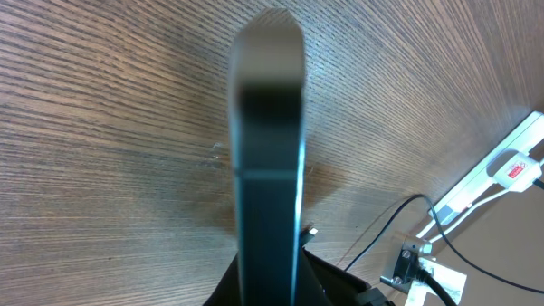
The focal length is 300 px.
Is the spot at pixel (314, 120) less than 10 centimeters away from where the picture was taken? no
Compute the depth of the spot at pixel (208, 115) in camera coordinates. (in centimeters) 14.5 centimeters
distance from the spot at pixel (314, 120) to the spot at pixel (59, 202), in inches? 5.6 inches
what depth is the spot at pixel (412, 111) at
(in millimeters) 238 millimeters
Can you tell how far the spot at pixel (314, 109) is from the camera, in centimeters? 17.9 centimeters
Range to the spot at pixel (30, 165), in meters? 0.118 meters
